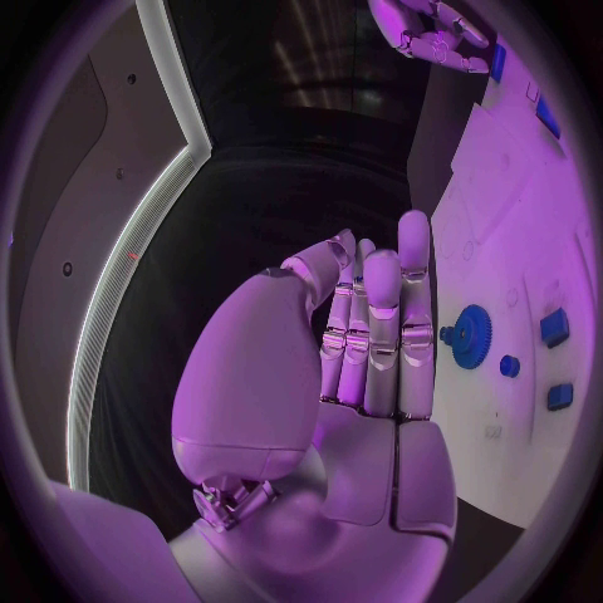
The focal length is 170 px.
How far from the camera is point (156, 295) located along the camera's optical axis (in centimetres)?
82.8

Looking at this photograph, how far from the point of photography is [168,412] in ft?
2.022

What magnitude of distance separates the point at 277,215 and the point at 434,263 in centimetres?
76.5

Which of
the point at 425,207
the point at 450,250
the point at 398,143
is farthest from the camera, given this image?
the point at 398,143

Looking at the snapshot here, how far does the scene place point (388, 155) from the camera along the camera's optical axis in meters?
0.905

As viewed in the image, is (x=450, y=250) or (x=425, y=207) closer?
(x=450, y=250)

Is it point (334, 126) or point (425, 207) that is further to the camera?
point (334, 126)

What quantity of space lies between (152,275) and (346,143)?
1497mm

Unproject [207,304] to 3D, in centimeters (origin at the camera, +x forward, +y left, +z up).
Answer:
(76.0, 46.6, -0.7)

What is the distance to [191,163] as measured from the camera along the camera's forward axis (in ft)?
3.713

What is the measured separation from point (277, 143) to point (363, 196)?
786mm

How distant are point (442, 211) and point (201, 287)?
0.971 metres

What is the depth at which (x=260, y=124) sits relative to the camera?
102.0cm

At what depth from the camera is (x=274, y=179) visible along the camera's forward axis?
95.2 cm

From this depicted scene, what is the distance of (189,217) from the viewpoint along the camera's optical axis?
99.0 cm

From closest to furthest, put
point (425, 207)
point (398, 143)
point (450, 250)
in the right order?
point (450, 250)
point (425, 207)
point (398, 143)

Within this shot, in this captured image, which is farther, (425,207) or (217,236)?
(217,236)

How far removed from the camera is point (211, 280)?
2.614 feet

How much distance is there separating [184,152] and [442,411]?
189.5 centimetres

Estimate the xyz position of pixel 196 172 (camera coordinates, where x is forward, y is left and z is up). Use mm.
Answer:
(1184, 952, 925)

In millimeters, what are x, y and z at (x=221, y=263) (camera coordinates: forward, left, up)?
(818, 423, 163)

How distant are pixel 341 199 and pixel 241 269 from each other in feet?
1.919

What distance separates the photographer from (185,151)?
1.050m
